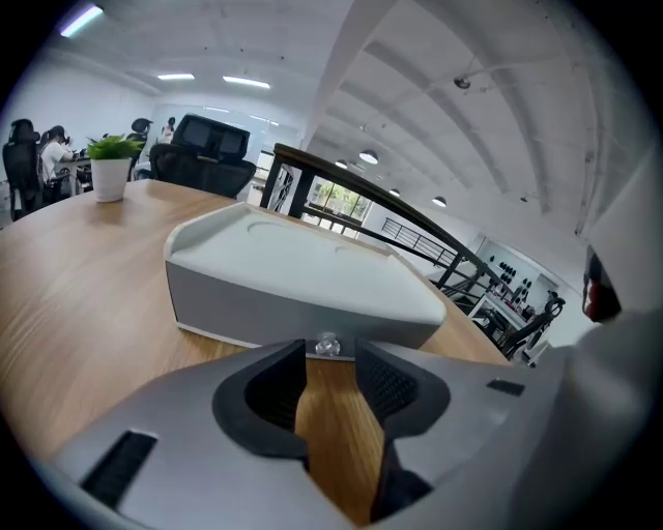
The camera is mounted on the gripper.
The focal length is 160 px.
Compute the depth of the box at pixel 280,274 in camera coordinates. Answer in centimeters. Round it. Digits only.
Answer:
11
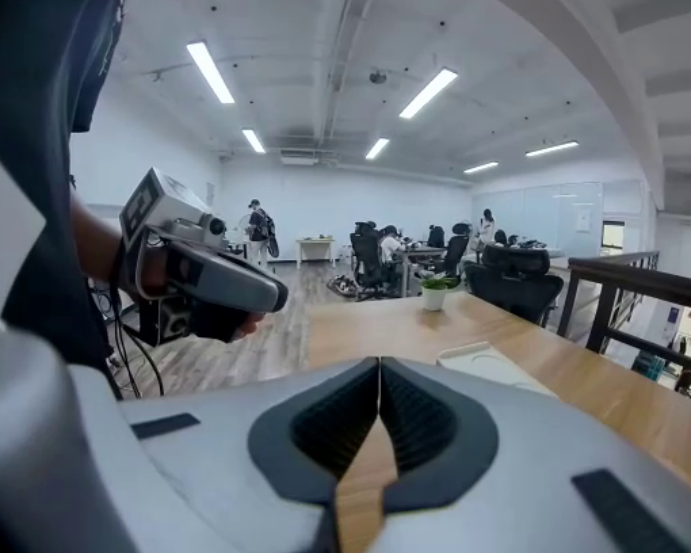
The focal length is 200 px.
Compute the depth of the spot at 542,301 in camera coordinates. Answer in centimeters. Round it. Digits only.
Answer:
78
